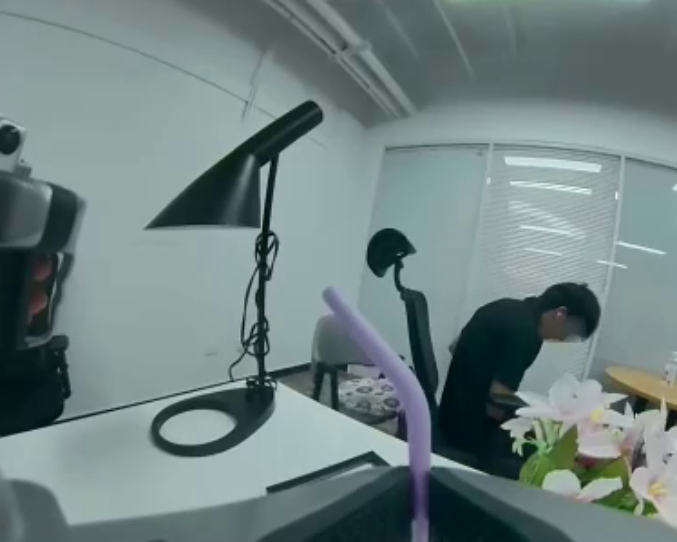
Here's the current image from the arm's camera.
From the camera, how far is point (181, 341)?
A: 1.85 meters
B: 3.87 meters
A
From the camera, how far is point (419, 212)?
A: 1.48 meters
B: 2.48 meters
B
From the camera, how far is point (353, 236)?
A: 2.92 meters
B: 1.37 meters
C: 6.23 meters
A
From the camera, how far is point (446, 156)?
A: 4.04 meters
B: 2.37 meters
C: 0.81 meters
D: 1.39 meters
B
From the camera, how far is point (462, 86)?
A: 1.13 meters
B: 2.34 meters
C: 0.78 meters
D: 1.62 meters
B
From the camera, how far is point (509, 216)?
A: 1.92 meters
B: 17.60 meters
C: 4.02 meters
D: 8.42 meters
A
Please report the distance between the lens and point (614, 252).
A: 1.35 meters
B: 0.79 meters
A
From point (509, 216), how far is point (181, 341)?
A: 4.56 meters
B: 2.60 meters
B
